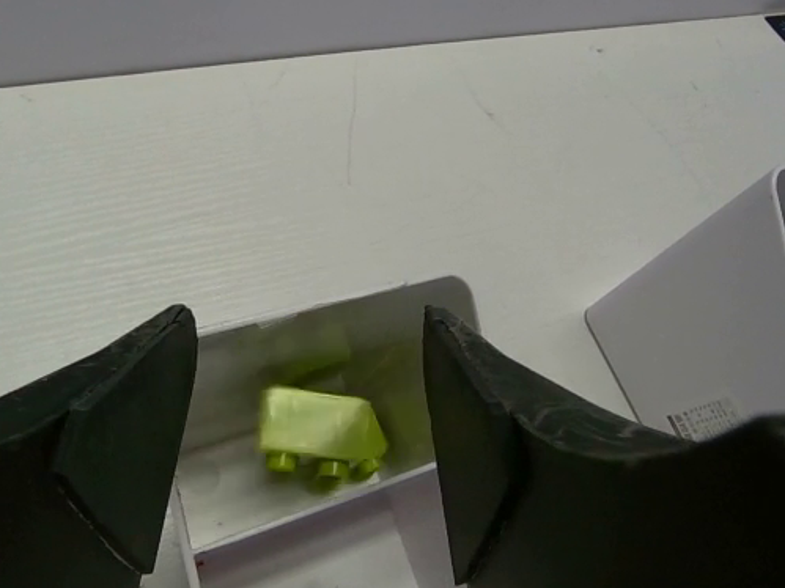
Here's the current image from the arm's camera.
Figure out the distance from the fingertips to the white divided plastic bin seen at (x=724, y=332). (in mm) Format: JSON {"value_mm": 213}
